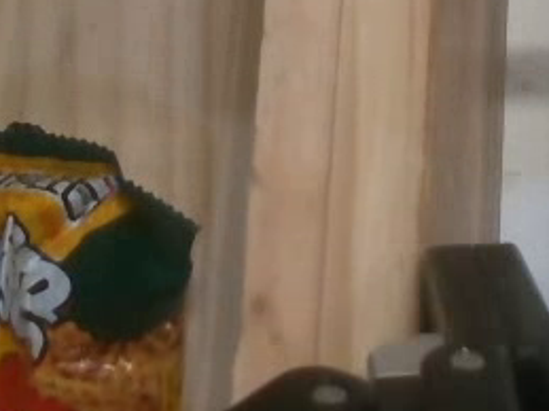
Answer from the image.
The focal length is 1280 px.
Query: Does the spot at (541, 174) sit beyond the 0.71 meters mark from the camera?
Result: no
